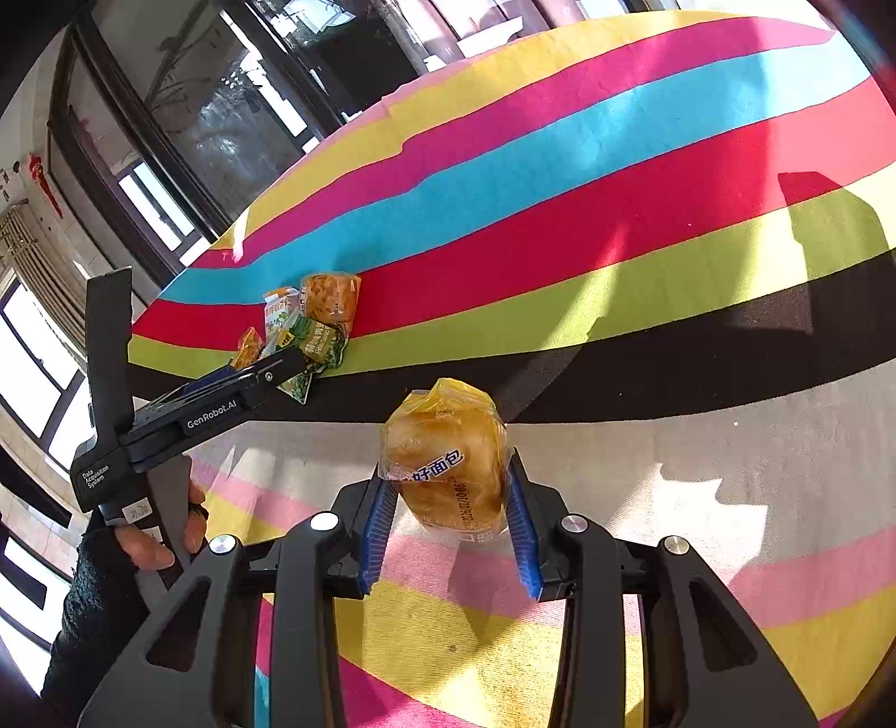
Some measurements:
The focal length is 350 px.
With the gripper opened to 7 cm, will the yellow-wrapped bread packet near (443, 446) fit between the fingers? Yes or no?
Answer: Yes
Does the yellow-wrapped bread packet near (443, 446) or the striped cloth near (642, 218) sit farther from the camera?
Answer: It's the striped cloth.
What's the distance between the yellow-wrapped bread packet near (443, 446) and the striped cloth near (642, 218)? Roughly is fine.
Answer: That's roughly 0.16 m.
